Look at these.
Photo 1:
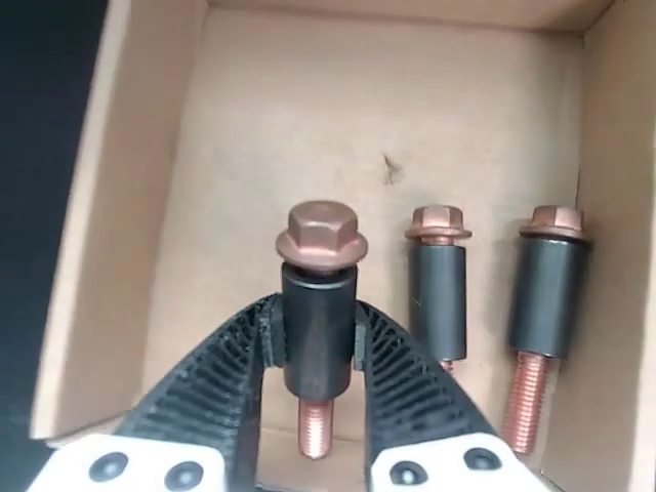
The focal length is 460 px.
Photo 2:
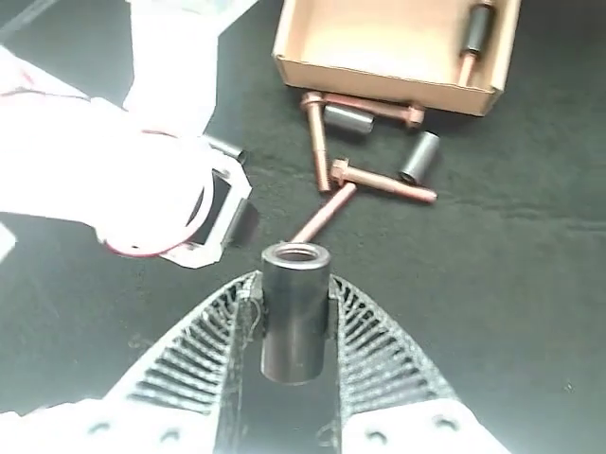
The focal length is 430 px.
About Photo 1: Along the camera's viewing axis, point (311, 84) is 17.4 cm out.
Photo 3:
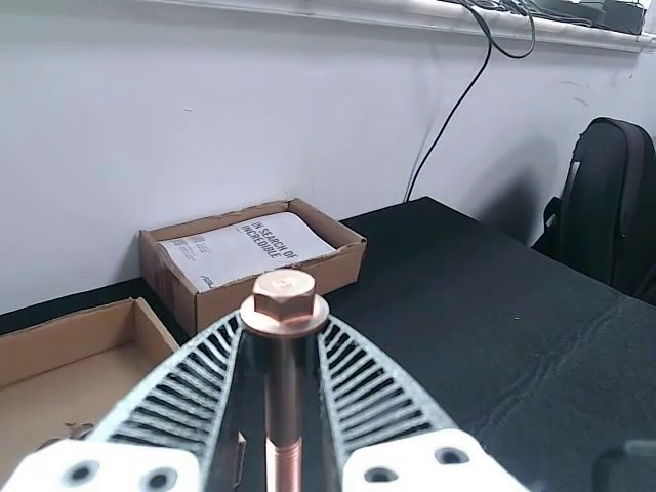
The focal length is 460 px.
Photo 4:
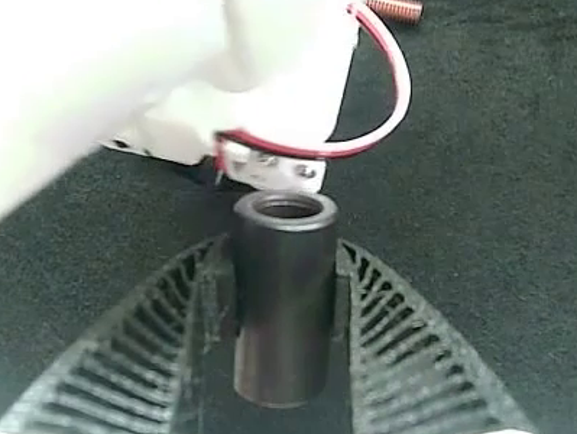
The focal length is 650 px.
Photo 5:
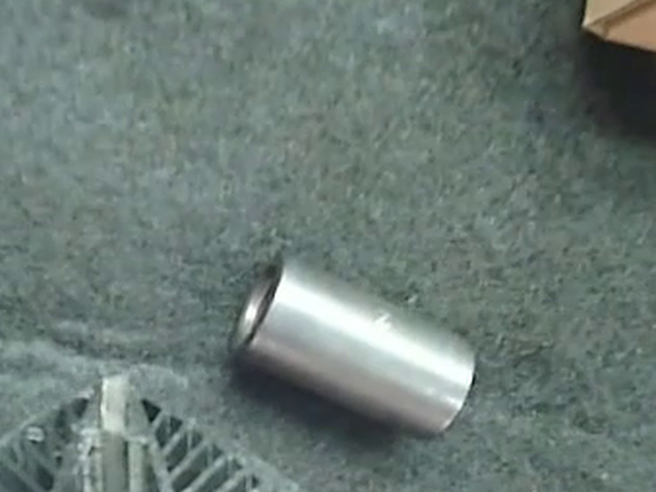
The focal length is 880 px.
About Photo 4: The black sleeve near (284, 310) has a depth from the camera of 12.3 cm.
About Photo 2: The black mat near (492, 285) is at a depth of 28.7 cm.
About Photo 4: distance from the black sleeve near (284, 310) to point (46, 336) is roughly 17.3 cm
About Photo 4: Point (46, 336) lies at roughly 26.5 cm from the camera.
